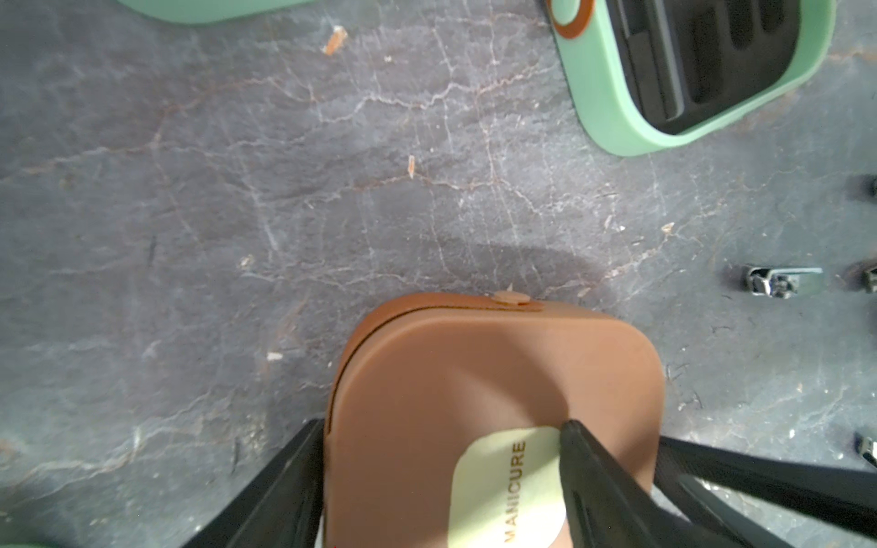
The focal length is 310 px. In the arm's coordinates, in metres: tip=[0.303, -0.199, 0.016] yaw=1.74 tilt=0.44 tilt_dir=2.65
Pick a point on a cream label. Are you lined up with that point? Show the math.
Cream label: at (504, 483)
Spot straight below the gripper: (441, 439)
Gap right in the image: about 0.016 m
Gap up in the image: about -0.010 m
Image right, in the arm's axes = (cos(yaw), sin(yaw)) = (cos(1.74), sin(1.74)) = (-0.168, 0.986)
Image up, in the arm's axes = (-sin(yaw), cos(yaw)) = (-0.986, -0.168)
Move = gap right * image right + gap up * image up = 0.016 * (-0.168, 0.986) + (-0.010) * (-0.986, -0.168) = (0.007, 0.017) m
New position = tip + move = (0.303, -0.199) + (0.007, 0.017) = (0.310, -0.182) m
Distance to move = sqrt(0.007^2 + 0.017^2) = 0.018 m
Lined up (within 0.02 m)? 0.018 < 0.02, so yes
